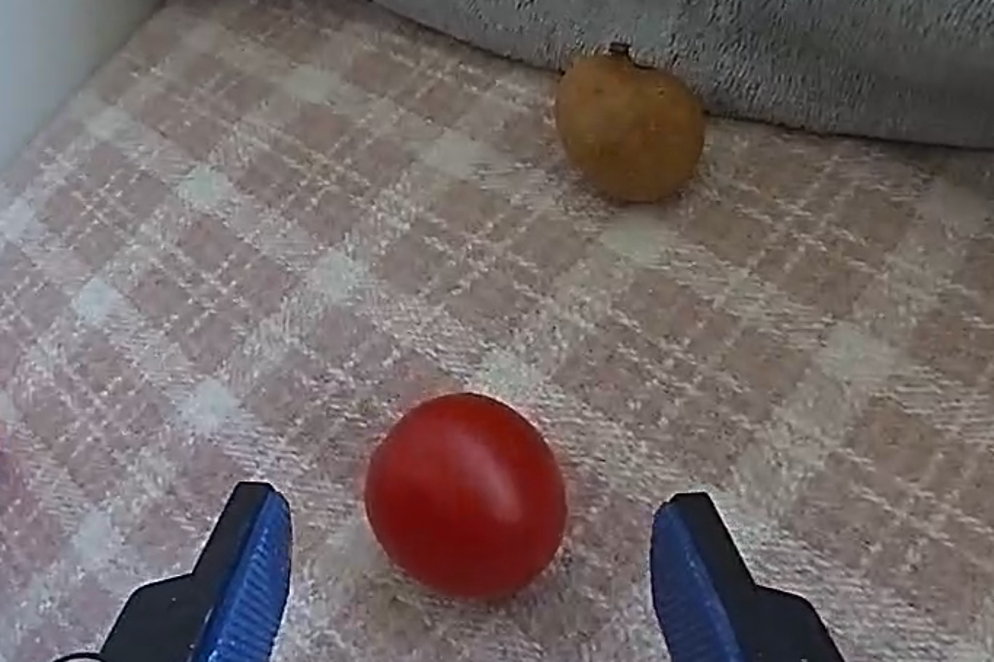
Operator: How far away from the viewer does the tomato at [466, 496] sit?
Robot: around 131 mm
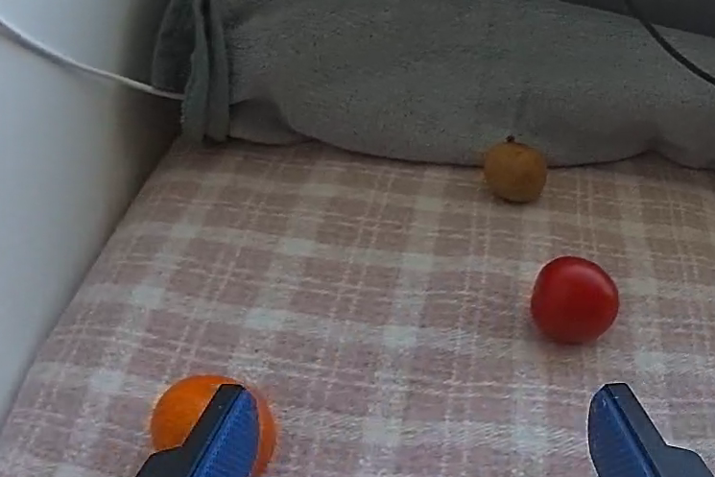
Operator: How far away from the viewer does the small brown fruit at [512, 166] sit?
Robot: around 261 mm
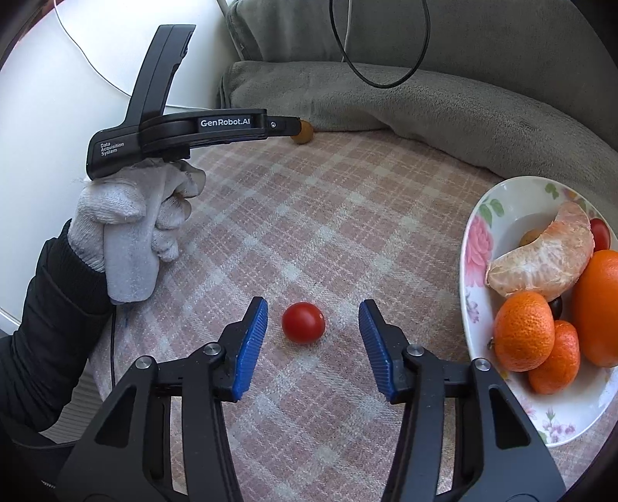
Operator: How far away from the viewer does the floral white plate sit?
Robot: around 116 mm
